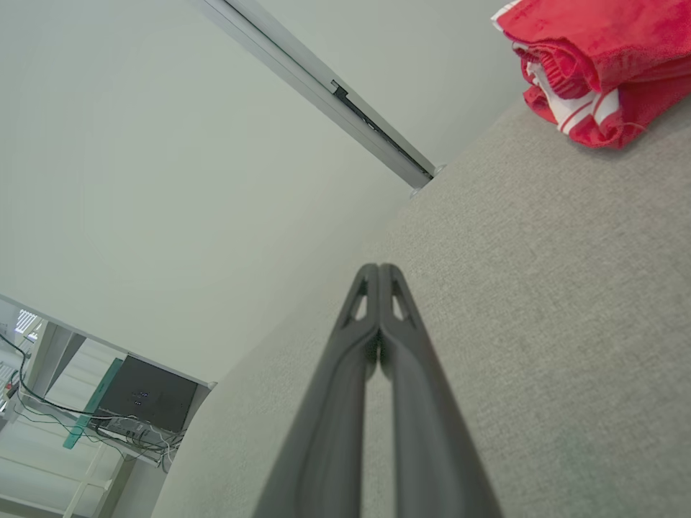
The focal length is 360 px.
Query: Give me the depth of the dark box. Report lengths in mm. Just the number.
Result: 2107
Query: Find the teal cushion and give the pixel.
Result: teal cushion not found
